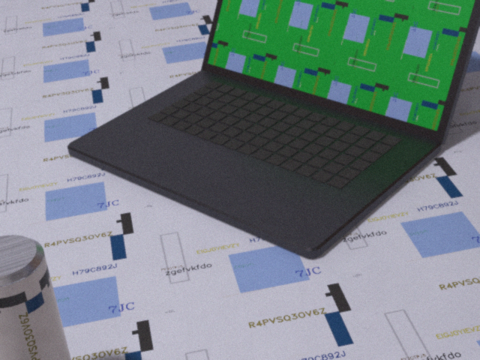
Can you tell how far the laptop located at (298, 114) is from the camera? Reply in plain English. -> The distance from the camera to the laptop located at (298, 114) is 936 mm.
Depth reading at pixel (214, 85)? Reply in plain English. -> In this image, the depth of pixel (214, 85) is roughly 1014 mm.
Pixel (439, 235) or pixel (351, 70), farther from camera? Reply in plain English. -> Comparing pixel (439, 235) with pixel (351, 70), the object at greater depth is pixel (351, 70).
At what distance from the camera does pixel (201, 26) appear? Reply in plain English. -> The distance between the lens and pixel (201, 26) is 1208 mm.
